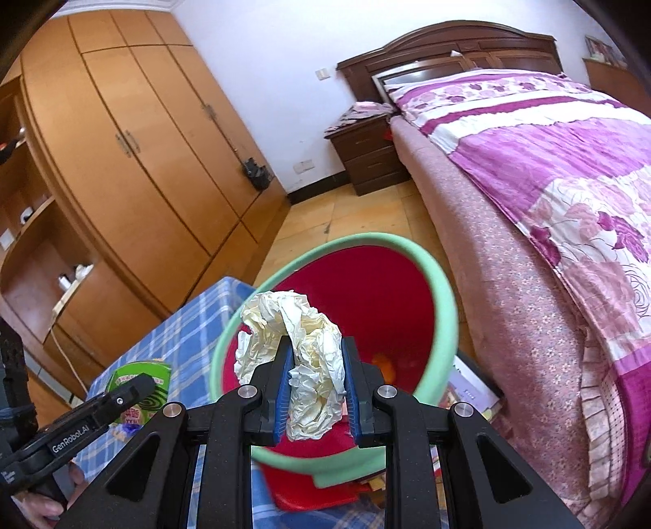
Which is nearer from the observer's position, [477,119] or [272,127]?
[477,119]

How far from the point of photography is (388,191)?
1.630 meters

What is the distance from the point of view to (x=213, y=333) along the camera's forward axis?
0.343 meters

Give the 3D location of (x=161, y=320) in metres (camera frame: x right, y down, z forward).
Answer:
(-0.697, 0.185, 0.942)

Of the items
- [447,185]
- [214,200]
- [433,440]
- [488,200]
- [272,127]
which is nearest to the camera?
[433,440]

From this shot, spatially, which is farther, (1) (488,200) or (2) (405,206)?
(2) (405,206)

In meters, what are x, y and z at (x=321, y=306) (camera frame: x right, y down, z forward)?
(0.002, 0.038, 0.340)

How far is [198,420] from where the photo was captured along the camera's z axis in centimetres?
6.5

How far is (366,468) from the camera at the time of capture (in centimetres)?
13.2

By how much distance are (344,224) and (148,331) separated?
1269 millimetres

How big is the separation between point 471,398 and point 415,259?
275 mm

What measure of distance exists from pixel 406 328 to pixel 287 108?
1.994 metres

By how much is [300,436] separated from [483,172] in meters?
0.595

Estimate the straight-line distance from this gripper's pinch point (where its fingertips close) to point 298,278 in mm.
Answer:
195

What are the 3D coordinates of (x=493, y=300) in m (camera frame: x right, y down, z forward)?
(0.265, 0.034, 0.317)

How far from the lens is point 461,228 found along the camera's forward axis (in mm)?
460

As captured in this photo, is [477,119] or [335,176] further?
[335,176]

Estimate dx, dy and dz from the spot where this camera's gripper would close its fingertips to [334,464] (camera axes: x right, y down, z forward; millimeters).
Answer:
(9, 86, 4)

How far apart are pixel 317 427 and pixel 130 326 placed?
3.456ft

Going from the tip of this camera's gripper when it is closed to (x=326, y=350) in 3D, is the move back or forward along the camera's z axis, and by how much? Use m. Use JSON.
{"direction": "back", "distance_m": 0.024}

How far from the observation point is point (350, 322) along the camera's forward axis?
36.2cm

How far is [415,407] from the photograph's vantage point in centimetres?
6.6

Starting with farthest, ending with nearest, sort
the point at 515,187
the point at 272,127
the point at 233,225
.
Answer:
the point at 272,127, the point at 233,225, the point at 515,187

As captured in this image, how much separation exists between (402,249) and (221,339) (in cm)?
21.6

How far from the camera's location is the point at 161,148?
38.95 inches

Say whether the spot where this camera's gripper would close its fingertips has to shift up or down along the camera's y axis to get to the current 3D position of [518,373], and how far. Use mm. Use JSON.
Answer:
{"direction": "down", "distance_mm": 85}

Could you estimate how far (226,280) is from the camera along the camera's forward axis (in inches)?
18.31
